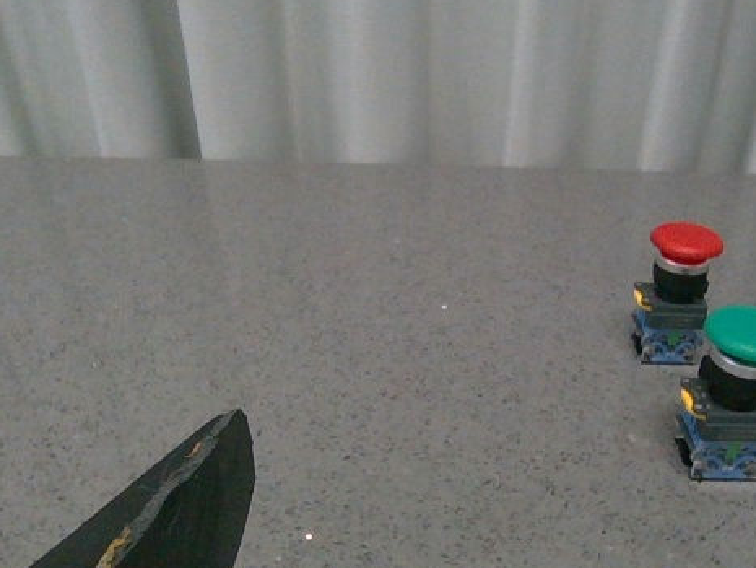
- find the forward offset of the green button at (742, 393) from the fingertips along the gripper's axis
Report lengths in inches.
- 5.3 in
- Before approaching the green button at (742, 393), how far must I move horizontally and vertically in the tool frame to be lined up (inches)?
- right by 4.7 in / down by 4.1 in
